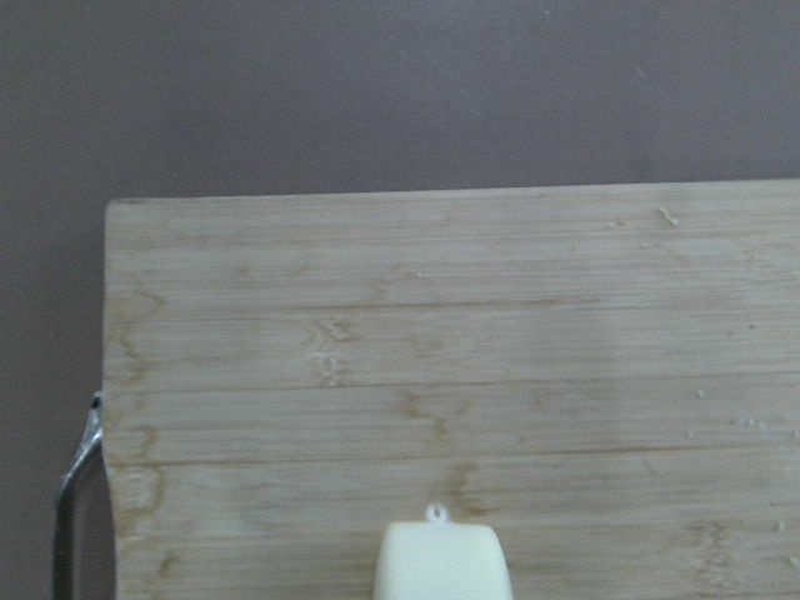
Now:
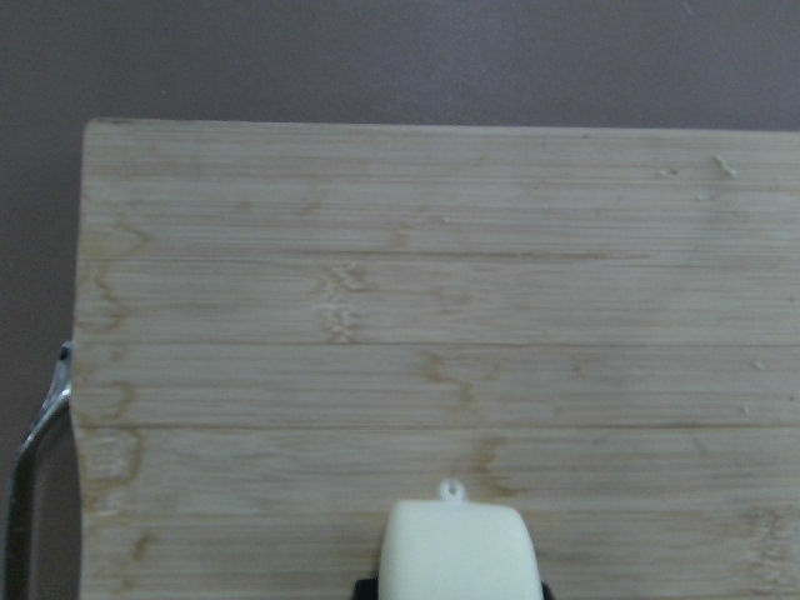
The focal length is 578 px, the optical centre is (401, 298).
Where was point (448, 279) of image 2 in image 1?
[422, 327]
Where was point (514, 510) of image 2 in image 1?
[489, 528]
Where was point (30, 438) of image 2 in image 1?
[70, 474]
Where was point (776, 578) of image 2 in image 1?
[721, 582]
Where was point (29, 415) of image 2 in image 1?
[68, 454]
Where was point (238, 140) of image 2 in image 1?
[236, 212]
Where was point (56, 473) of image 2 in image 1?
[93, 503]
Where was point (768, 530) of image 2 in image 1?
[712, 540]
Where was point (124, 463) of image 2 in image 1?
[149, 495]
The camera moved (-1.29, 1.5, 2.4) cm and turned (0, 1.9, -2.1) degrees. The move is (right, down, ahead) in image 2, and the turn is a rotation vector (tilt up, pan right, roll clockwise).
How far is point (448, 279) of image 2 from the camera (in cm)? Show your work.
Match in image 1: (422, 327)
Lens distortion: small
Corrected for the turn = (422, 327) rotated by (0, -1.9, 2.1) degrees = (402, 327)
Shift in y = 327 − 279 = 48 px
Pixels from centre = 327 − 298 = 29 px
Depth = (focal length × move down − pixels from centre × move ahead) / shift = (578 × 1.5 − 29 × 2.4) / 48 = (867 − 69.6) / 48 = 797.4 / 48 = 16.6 cm
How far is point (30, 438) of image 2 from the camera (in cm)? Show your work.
Match in image 1: (70, 474)
Lens distortion: small
Corrected for the turn = (70, 474) rotated by (0, -1.9, 2.1) degrees = (38, 465)
Shift in y = 465 − 438 = 27 px
Pixels from centre = 465 − 298 = 167 px
Depth = (focal length × move down − pixels from centre × move ahead) / shift = (578 × 1.5 − 167 × 2.4) / 27 = (867 − 400.8) / 27 = 466.2 / 27 = 17.3 cm
